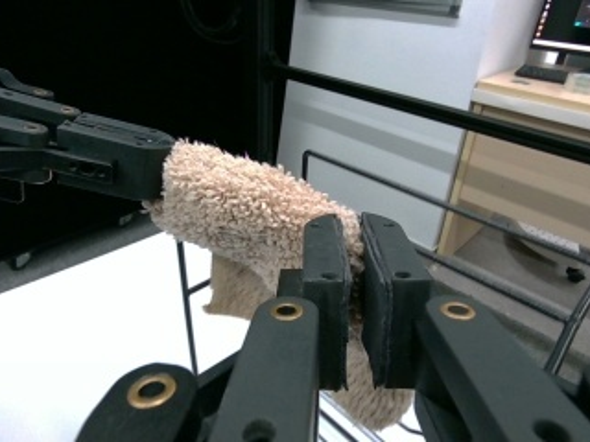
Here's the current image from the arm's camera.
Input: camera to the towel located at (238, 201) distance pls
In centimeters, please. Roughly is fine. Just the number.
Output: 14
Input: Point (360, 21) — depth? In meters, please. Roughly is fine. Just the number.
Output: 1.45
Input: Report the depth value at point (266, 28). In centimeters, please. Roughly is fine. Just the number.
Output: 137
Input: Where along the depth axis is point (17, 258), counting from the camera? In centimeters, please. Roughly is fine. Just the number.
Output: 153
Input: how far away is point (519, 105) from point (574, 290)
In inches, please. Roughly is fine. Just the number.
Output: 32
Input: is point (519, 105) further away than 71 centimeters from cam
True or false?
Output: True.
